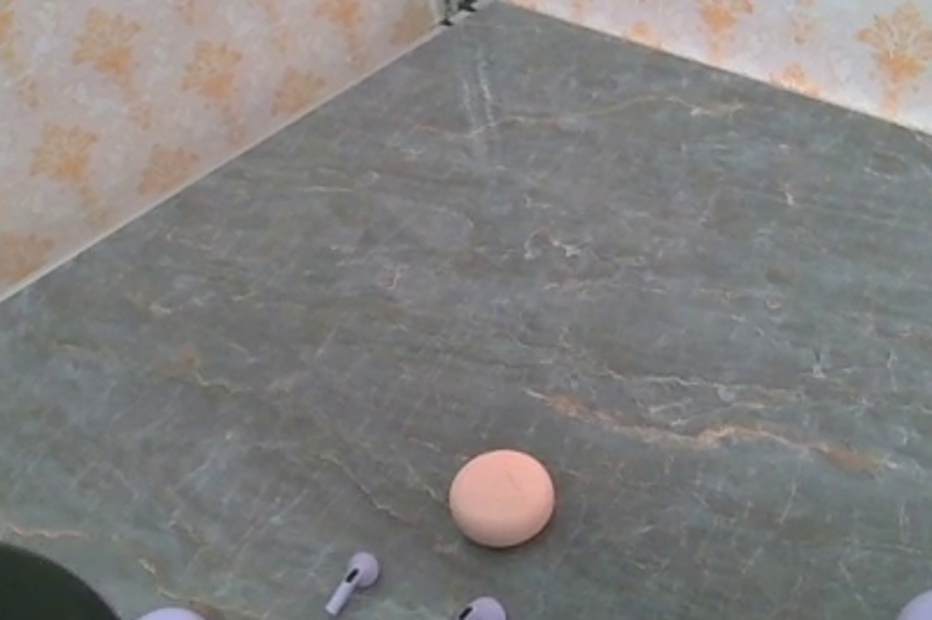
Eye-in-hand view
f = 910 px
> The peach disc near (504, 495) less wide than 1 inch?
No.
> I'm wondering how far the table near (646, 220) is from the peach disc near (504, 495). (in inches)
Around 9.2 inches.
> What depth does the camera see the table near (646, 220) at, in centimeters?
Around 57.1 centimeters.
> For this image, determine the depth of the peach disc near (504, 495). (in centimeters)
Around 42.5 centimeters.
